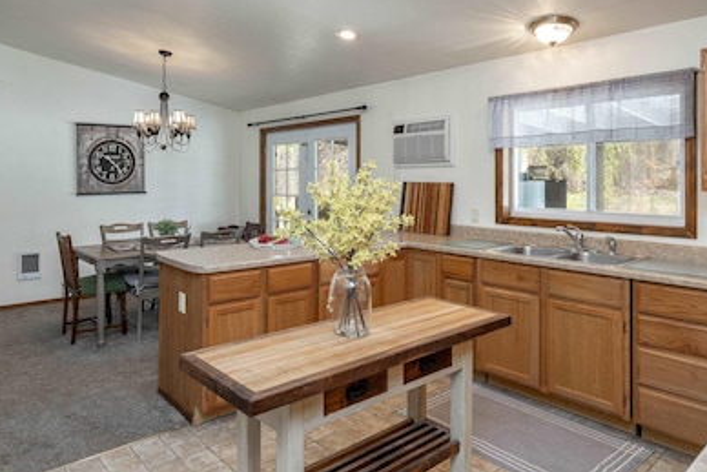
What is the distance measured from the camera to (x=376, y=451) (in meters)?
2.02

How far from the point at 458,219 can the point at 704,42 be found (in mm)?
2056

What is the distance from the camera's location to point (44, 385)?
3384 mm

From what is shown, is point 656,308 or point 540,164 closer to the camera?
point 656,308

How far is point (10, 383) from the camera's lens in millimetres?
3402

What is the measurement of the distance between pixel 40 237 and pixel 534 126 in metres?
5.22

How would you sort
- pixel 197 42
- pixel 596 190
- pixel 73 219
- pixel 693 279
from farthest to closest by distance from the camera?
pixel 73 219, pixel 197 42, pixel 596 190, pixel 693 279

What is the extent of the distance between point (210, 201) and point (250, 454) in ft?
17.5

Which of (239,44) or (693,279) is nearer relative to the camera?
(693,279)

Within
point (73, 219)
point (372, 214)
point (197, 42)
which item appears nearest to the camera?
point (372, 214)

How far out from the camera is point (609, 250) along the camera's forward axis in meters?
3.30

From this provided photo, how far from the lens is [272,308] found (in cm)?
305

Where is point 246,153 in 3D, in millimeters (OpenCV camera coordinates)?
(-1512, -1179, 6722)

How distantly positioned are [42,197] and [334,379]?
5.22m

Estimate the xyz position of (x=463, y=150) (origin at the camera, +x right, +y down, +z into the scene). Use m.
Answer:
(0.92, -0.74, 4.09)

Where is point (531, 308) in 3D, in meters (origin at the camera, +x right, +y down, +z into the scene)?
(1.09, 0.43, 3.15)

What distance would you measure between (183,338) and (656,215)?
3.03 metres

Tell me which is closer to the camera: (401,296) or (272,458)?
(272,458)

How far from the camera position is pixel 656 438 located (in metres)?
2.81

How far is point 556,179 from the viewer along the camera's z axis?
3.65m

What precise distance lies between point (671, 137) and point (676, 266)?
773 mm

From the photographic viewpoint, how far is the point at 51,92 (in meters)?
5.24

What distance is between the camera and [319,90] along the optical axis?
5229 mm
